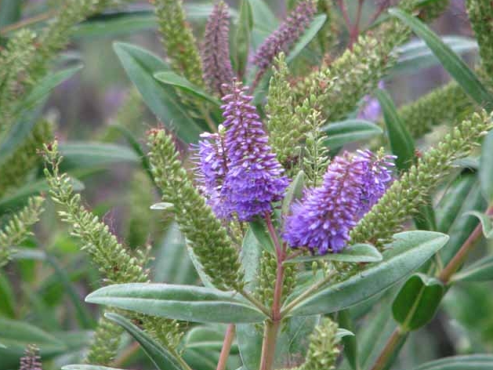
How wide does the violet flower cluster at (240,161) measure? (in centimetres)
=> 3.2 centimetres
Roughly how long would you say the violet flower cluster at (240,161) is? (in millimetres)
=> 56 millimetres
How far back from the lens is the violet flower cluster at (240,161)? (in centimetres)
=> 43.2 centimetres
